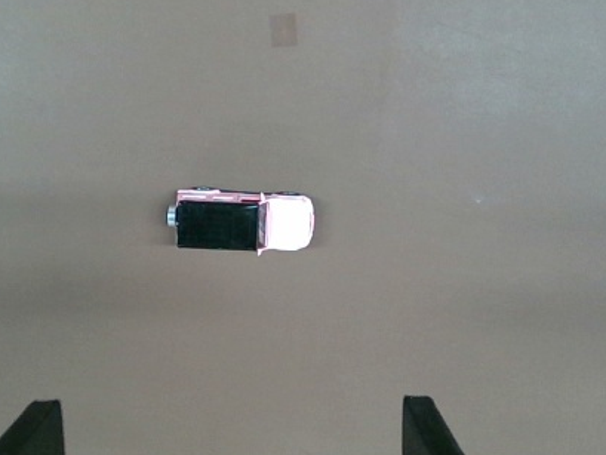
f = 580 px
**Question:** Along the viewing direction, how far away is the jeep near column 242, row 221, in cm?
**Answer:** 49.8 centimetres

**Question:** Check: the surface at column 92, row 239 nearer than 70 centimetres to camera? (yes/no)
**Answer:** yes

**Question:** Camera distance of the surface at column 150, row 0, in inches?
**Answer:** 19.6 inches

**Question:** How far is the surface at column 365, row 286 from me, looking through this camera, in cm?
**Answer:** 57.0 centimetres

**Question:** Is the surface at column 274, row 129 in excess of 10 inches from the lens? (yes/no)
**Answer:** yes

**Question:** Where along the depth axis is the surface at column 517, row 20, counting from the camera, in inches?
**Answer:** 20.7 inches

